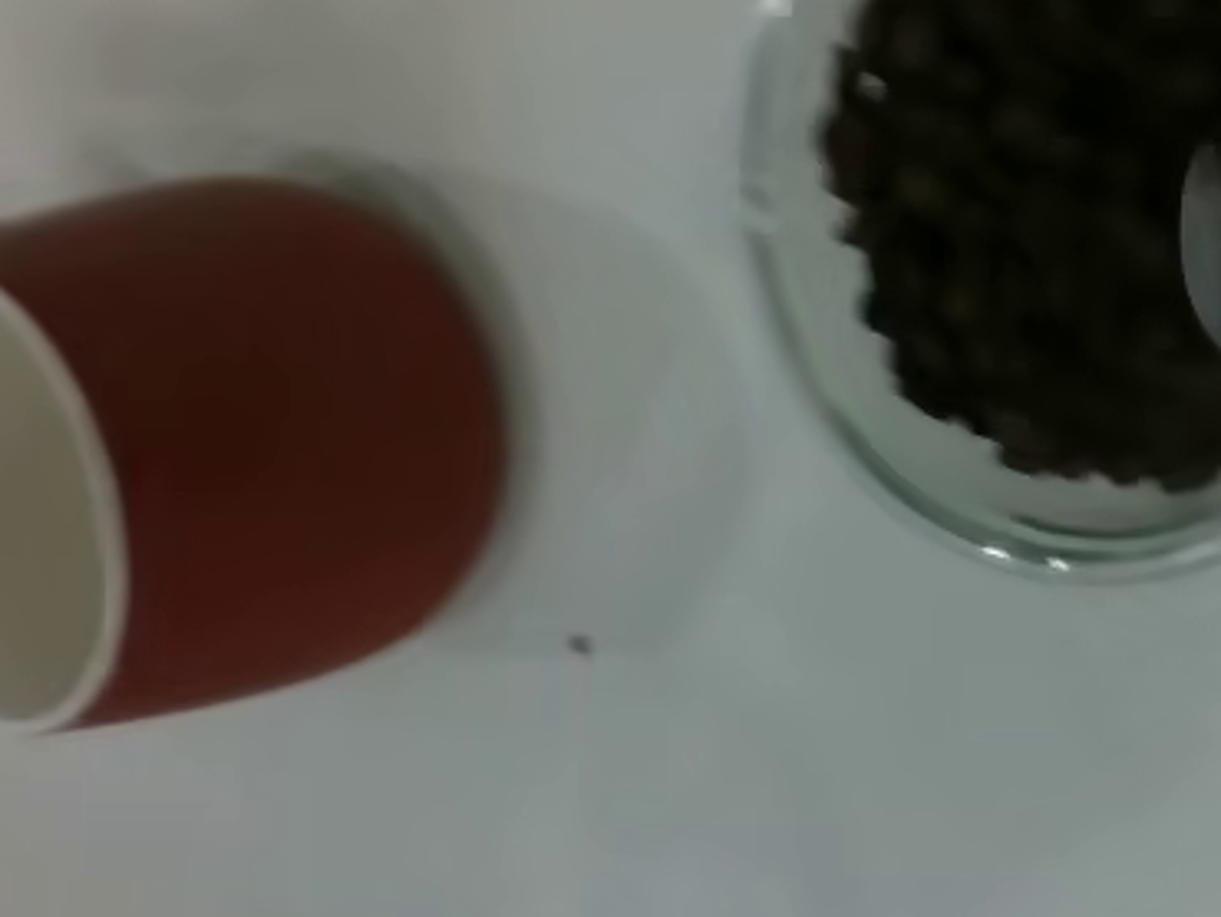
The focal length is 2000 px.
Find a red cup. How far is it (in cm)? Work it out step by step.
Pixel: (173, 456)
Opposite edges: (115, 199), (220, 699)
Apparent span = √((220 − 115)² + (699 − 199)²) = 511 px
Physical span ≈ 8.7 cm
Distance = focal length × physical span / apparent span = 2000 × 8.7 / 511 = 34.1 cm
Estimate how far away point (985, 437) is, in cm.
24.8
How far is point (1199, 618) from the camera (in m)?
0.312
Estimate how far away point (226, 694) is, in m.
0.351
